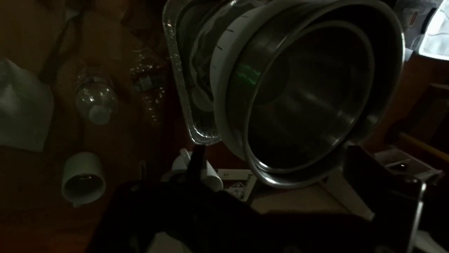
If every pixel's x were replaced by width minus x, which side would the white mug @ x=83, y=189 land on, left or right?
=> right
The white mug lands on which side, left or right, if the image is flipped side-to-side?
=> right
